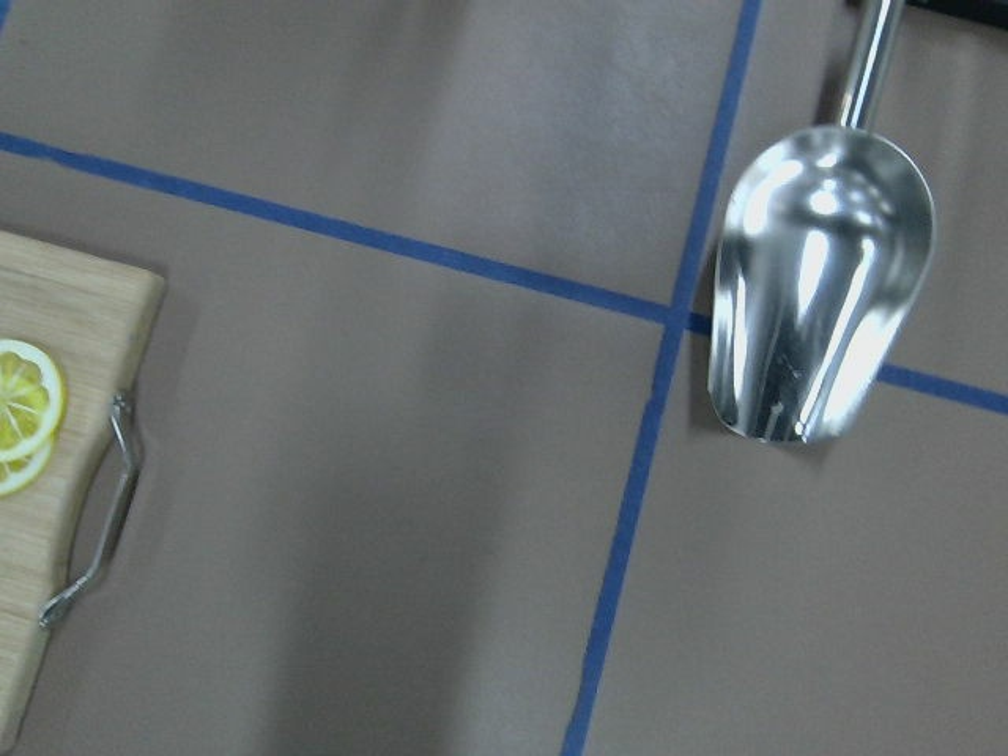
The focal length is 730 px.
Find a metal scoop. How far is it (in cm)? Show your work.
Pixel: (827, 235)
Endpoints: (731, 199), (931, 242)
Size in the image = √((931 − 731)² + (242 − 199)²) = 205 px
Physical size ≈ 9.3 cm
Depth = focal length × physical size / size in the image = 730 × 9.3 / 205 = 33.1 cm
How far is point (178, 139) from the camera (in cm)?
39.1
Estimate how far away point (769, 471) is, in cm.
36.6
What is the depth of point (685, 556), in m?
0.362
